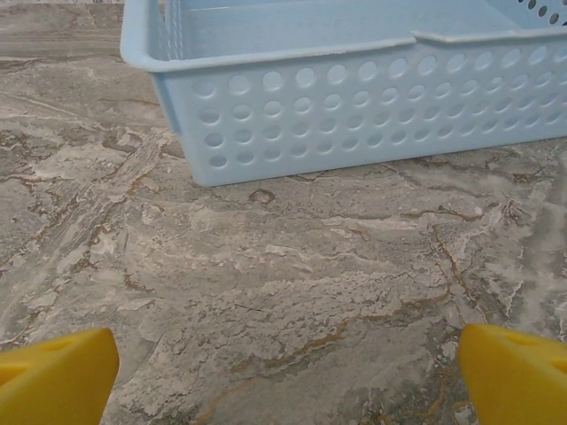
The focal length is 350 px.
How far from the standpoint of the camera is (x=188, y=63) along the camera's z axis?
132 mm

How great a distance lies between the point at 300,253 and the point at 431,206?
0.082 meters

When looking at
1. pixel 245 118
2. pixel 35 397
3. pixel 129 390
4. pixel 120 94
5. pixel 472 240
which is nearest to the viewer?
pixel 35 397

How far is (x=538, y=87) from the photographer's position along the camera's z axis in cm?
18.1

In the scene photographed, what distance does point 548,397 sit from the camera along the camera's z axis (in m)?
0.064

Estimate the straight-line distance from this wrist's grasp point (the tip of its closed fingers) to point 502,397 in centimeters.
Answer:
5.1

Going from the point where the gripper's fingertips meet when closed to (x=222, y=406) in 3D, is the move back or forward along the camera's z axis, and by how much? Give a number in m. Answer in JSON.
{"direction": "forward", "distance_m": 0.041}

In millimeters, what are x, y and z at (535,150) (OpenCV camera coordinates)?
(165, -41, 225)

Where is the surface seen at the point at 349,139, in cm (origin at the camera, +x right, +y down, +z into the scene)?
(3.5, -3.9, 18.5)

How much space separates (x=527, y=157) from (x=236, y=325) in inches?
8.23

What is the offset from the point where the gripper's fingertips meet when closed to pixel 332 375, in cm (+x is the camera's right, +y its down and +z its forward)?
(1.9, 3.2, 4.9)

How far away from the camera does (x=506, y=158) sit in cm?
22.1

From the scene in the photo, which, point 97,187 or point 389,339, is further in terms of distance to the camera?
point 97,187

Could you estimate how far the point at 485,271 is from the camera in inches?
6.77

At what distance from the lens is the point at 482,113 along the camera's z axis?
0.188 meters

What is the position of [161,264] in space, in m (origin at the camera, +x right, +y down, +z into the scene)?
(-0.061, 0.026, 0.172)

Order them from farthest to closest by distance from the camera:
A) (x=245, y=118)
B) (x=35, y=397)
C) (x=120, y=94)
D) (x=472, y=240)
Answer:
(x=120, y=94) > (x=472, y=240) > (x=245, y=118) > (x=35, y=397)

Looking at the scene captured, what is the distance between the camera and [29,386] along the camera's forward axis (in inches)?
2.54

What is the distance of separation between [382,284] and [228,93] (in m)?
0.114

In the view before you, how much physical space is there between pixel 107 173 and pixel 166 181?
37 mm

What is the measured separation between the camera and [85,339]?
83mm

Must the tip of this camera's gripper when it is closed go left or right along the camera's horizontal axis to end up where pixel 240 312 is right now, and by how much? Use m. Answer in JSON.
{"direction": "left", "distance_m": 0.021}

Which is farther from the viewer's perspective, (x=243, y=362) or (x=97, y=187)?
(x=97, y=187)

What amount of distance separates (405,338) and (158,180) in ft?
0.520

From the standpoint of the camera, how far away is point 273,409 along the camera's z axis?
0.134 m

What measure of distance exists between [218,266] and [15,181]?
0.453 feet
